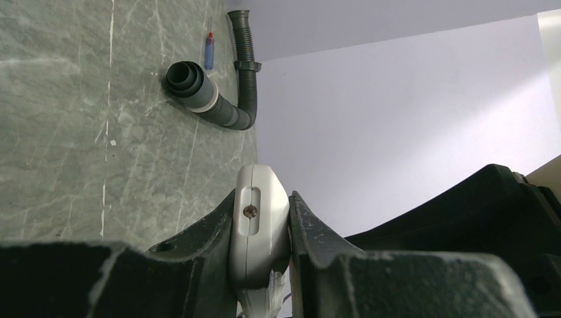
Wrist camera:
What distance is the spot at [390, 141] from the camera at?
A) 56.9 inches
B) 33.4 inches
B
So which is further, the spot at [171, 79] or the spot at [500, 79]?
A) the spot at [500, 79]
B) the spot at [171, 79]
A
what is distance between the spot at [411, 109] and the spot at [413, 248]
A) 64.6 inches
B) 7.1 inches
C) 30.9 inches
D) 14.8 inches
C
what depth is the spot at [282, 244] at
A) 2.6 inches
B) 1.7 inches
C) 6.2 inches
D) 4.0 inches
D
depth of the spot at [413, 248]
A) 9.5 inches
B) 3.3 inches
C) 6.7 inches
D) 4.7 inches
C
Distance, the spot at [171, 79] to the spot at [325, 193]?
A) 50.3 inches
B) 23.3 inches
B
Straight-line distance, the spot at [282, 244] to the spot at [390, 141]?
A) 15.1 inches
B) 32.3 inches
B
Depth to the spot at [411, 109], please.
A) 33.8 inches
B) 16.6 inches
A
